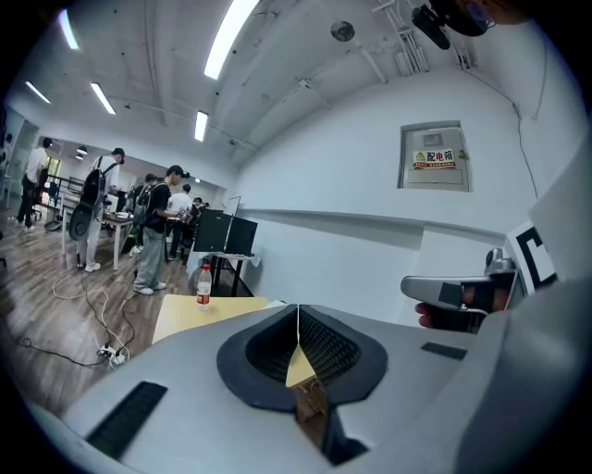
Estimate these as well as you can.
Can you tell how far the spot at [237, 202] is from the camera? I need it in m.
2.845 metres
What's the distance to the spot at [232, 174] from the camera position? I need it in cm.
414.5 centimetres
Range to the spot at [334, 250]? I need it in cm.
122.4 centimetres
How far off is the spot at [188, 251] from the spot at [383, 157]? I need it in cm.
387.6 centimetres
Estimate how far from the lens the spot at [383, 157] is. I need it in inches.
34.1 inches
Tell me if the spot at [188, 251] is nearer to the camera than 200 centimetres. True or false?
false
